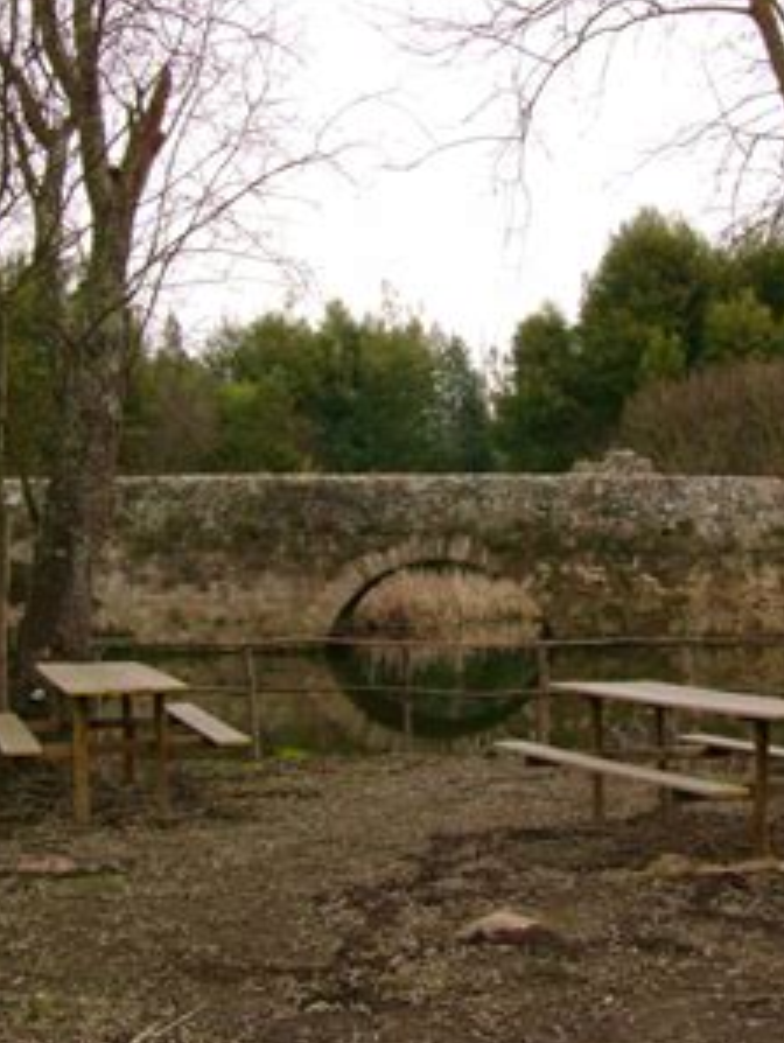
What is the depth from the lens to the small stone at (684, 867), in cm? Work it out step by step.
Edge pixels: (643, 866), (742, 866)
Physical span across the line of sight: about 29.8 cm
Apparent span = 742 - 643 = 99 px
Focal length: about 1750 px
Distance from the camera = focal length * physical span / apparent span = 1750 * 29.8 / 99 = 526.8 cm
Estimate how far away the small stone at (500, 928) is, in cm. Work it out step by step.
Edge pixels: (457, 934), (555, 934)
Physical span across the line of sight: about 24.7 cm
Apparent span = 555 - 457 = 98 px
Distance from the camera = focal length * physical span / apparent span = 1750 * 24.7 / 98 = 441.1 cm
